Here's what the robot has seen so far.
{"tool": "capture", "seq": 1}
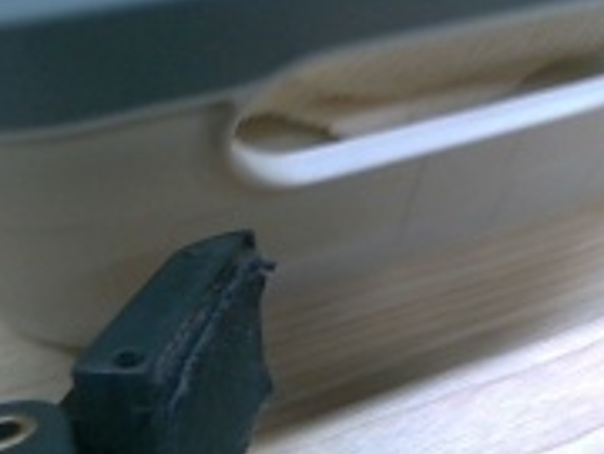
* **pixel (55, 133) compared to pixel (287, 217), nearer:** pixel (55, 133)
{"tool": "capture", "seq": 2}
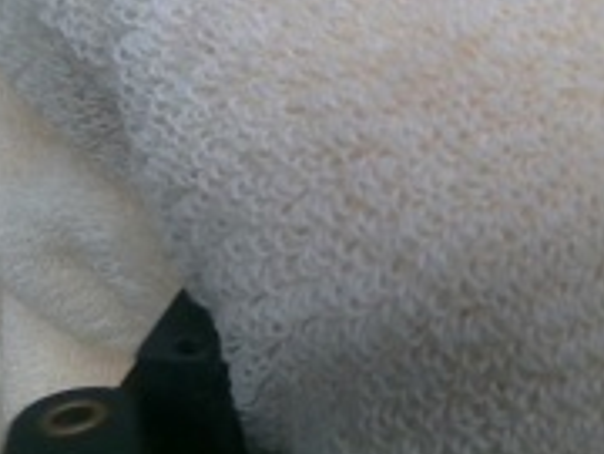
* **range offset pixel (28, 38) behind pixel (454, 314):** 0.026 m
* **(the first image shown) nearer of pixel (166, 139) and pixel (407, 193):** pixel (166, 139)
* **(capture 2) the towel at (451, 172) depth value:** 0.068 m
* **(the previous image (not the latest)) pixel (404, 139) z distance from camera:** 0.116 m
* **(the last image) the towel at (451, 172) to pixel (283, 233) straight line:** 0.017 m
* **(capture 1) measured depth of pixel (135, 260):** 0.103 m
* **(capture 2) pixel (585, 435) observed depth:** 0.067 m
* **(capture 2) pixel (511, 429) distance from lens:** 0.068 m
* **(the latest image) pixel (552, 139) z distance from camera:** 0.067 m
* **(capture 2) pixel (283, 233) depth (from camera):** 0.073 m
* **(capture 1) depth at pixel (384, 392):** 0.150 m
